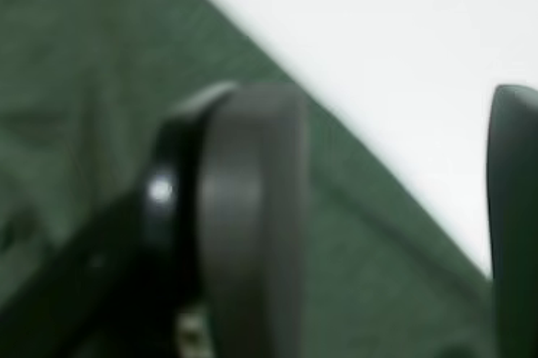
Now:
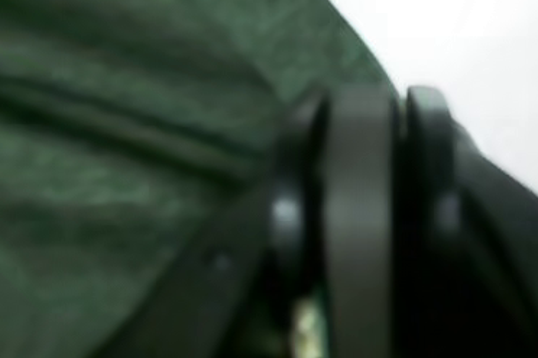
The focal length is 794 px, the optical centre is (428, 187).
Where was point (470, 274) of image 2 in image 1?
on the gripper
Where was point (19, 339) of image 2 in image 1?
out of view
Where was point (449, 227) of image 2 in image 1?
on the gripper
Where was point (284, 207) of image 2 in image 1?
on the gripper
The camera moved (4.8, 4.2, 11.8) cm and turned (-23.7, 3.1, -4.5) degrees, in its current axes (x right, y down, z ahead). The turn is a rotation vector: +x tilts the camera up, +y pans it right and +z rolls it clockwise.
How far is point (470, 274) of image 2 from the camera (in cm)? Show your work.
Match in image 1: it moves with the camera, so can't triangulate
Depth by eye ~ 8.9 cm
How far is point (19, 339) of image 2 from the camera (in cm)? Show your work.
Match in image 1: out of view, so can't triangulate
Depth by eye ~ 13.0 cm
